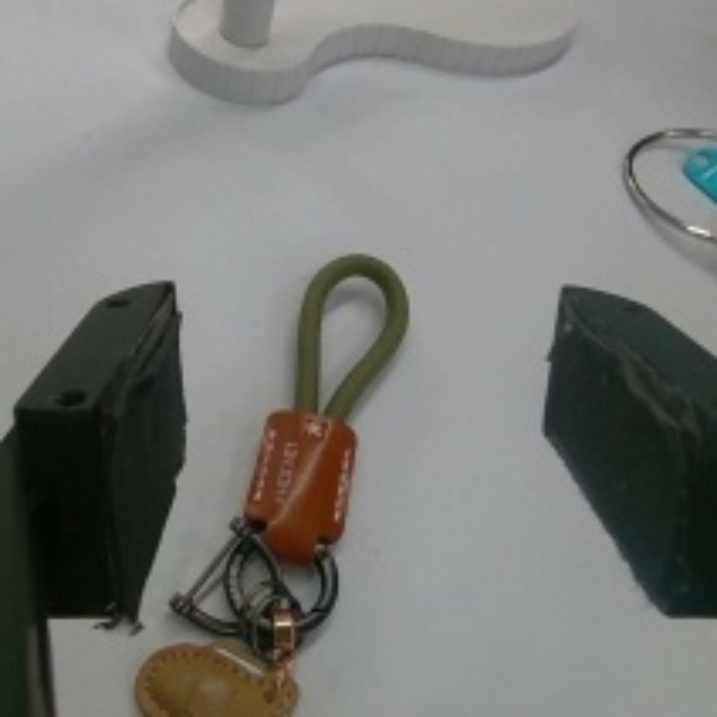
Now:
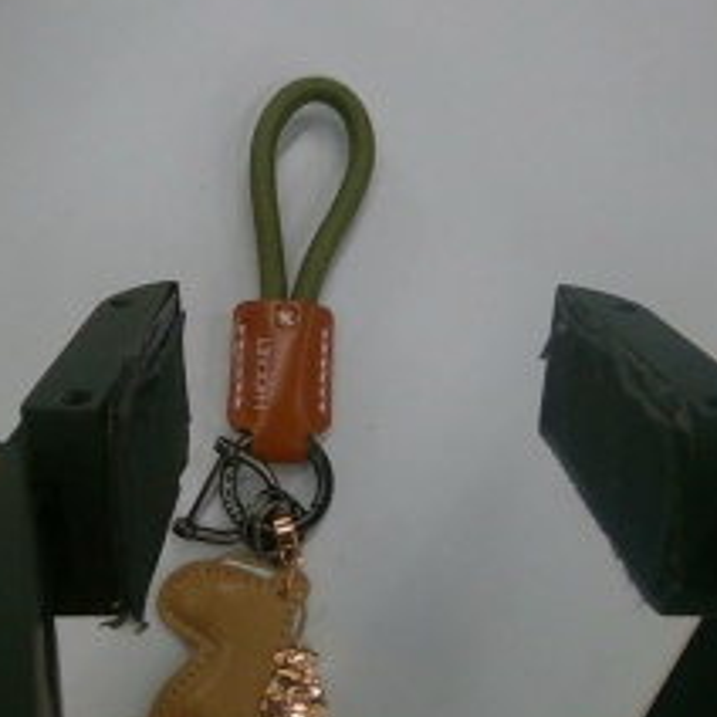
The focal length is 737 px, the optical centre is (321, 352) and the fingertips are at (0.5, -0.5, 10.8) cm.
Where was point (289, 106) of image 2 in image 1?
[337, 275]
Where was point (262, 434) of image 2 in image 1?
[276, 526]
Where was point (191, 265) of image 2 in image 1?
[232, 378]
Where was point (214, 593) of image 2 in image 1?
[199, 681]
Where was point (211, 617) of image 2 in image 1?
[191, 704]
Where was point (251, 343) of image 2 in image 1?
[280, 446]
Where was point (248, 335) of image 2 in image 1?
[278, 440]
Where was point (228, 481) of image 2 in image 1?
[234, 569]
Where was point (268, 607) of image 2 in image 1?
[253, 707]
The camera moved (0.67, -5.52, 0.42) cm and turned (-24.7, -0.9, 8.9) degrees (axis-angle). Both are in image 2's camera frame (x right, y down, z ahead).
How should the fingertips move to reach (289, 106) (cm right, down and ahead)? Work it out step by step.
In image 1: (337, 275)
Lens distortion: small
Corrected for the turn = (337, 275) rotated by (24.7, 0.9, -8.9) degrees = (311, -87)
Disparity in y = -87 - 106 = -193 px
Pixels from centre = -87 - 352 = -439 px
Depth = (focal length · move down - pixels from centre · move ahead) / disparity = (737 · (-5.52) - (-439) · 0.42) / (-193) = (-4068.24 - (-184.38)) / (-193) = -3883.86 / (-193) = 20.1 cm
Right of the camera = (x - centre x) · depth / focal length = (289 - 321) · 20.1 / 737 = -0.9 cm
Down from the camera = (y - centre y) · depth / focal length = (106 - 352) · 20.1 / 737 = -6.7 cm
From the fingertips = (right, down, depth) - fingertips = (-0.9, -6.7, 20.1) - (0.5, -0.5, 10.8) = (-1.4, -6.2, 9.3) cm
Is that point where the fingertips would close? no
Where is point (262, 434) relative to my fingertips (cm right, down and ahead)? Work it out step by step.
In image 1: (276, 526)
Lens distortion: small
Corrected for the turn = (276, 526) rotated by (24.7, 0.9, -8.9) degrees = (290, 208)
Disparity in y = 208 - 434 = -226 px
Pixels from centre = 208 - 352 = -144 px
Depth = (focal length · move down - pixels from centre · move ahead) / disparity = (737 · (-5.52) - (-144) · 0.42) / (-226) = (-4068.24 - (-60.48)) / (-226) = -4007.76 / (-226) = 17.7 cm
Right of the camera = (x - centre x) · depth / focal length = (262 - 321) · 17.7 / 737 = -1.4 cm
Down from the camera = (y - centre y) · depth / focal length = (434 - 352) · 17.7 / 737 = 2.0 cm
From the fingertips = (right, down, depth) - fingertips = (-1.4, 2.0, 17.7) - (0.5, -0.5, 10.8) = (-1.9, 2.5, 6.9) cm
Is that point where the fingertips would close? no
